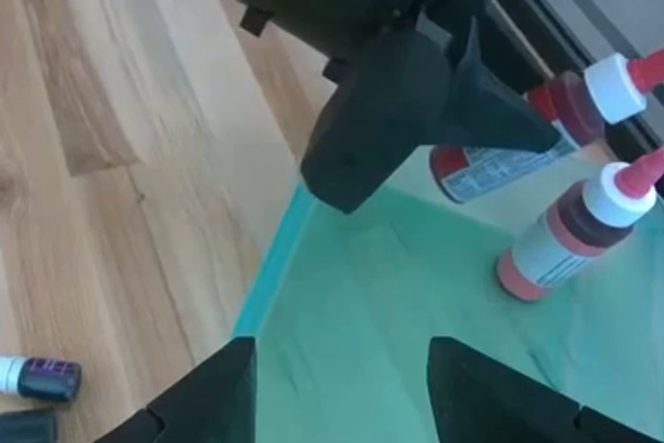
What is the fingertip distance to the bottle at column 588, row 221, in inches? 7.8
